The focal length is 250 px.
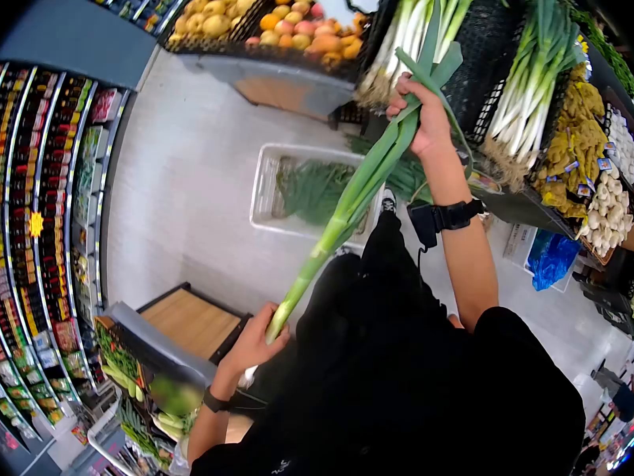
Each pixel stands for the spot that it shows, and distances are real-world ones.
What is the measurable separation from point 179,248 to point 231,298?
1.931 feet

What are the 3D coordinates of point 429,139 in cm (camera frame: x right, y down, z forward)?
(15.3, -13.6, 28.9)

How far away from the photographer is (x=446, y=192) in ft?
1.004

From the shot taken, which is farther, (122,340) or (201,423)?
(122,340)

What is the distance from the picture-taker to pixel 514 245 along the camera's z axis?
144.5 centimetres

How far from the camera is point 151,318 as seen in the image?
113.0 cm

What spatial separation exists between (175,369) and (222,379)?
2.602ft

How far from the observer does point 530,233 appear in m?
1.288

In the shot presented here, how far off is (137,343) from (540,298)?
9.849 ft

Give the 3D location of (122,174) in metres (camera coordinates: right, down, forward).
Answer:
(-1.748, -0.600, 1.638)

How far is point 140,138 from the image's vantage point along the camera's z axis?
1.553 meters

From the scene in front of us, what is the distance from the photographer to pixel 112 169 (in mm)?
1623

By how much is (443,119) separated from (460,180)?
0.089 meters

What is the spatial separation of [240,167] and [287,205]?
40.8 centimetres

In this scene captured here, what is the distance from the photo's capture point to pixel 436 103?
263 mm

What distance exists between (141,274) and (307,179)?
1642 mm

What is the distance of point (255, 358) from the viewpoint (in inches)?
14.21

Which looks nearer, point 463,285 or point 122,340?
point 463,285

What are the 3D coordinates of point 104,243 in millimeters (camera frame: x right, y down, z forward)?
(-2126, 22, 1755)

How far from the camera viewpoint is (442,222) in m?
0.323
